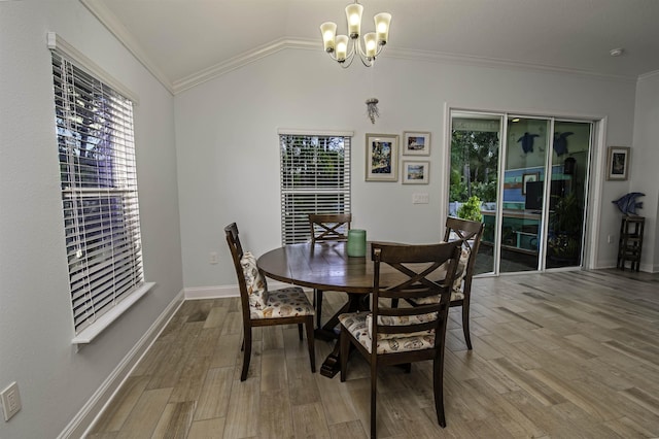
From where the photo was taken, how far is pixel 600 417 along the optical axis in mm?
1578

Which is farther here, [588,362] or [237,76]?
[237,76]

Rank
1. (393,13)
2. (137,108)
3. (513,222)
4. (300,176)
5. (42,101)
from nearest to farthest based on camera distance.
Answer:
(42,101) → (137,108) → (393,13) → (300,176) → (513,222)

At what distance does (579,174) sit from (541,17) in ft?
8.31

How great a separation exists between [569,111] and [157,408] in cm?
547

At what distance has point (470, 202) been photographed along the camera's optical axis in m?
3.95

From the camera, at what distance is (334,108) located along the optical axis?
3.40 m

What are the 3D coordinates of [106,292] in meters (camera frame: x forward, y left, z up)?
(1.77, 1.32, -0.43)

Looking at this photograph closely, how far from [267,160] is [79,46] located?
1.89 metres

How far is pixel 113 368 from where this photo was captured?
1781 millimetres

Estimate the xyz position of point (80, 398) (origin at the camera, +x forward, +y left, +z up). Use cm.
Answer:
(146, 121, -87)

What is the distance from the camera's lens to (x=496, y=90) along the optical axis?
382 cm

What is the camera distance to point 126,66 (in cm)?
207

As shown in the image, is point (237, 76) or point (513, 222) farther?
point (513, 222)

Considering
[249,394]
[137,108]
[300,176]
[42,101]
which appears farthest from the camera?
[300,176]

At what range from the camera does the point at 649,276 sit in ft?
13.3

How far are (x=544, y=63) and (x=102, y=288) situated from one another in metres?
5.14

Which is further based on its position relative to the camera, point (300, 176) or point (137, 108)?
point (300, 176)

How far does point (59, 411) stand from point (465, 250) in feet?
8.22

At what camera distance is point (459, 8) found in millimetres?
2672

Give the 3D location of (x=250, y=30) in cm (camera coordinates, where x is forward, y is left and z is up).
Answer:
(277, 73, 175)

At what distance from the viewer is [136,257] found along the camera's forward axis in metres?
2.17

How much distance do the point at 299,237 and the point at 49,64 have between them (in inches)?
99.1
